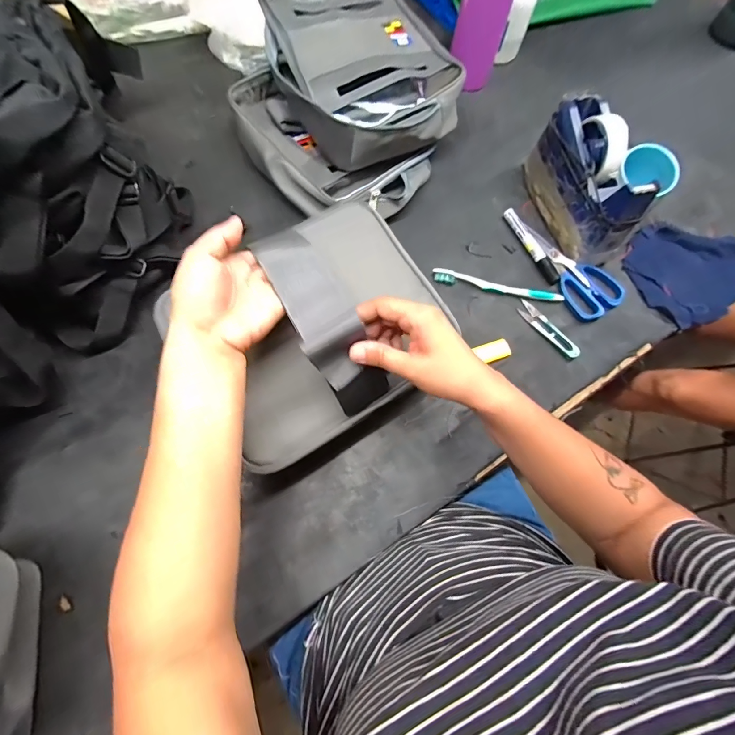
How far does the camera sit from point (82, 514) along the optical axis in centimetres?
38.9

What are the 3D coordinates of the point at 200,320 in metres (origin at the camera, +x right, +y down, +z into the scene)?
(-0.116, -0.033, 0.244)

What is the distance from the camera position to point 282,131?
0.512 metres

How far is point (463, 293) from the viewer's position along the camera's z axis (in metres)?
0.491

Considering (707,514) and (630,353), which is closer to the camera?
(630,353)

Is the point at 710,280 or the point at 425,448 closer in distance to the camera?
the point at 425,448

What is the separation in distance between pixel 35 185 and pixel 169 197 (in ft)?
0.483

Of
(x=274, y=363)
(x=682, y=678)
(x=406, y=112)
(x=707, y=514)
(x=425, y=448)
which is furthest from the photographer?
(x=707, y=514)

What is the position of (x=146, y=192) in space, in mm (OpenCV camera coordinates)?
(-265, -211, 426)

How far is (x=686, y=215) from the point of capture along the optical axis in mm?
564

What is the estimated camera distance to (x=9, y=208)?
309 mm

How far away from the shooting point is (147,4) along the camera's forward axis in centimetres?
58.1

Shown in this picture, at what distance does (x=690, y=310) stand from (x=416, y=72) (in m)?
0.507

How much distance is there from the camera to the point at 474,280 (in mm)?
494

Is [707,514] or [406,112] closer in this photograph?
[406,112]

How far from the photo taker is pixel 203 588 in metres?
0.221

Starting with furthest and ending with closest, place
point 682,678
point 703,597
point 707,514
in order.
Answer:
1. point 707,514
2. point 703,597
3. point 682,678

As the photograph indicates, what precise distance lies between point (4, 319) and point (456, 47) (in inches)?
29.14

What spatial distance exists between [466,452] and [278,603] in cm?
25.7

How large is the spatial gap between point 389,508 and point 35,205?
1.480ft

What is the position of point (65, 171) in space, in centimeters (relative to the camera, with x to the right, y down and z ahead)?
(-28.2, -18.3, 33.1)

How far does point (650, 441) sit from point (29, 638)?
1642mm

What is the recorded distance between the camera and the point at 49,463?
397 mm
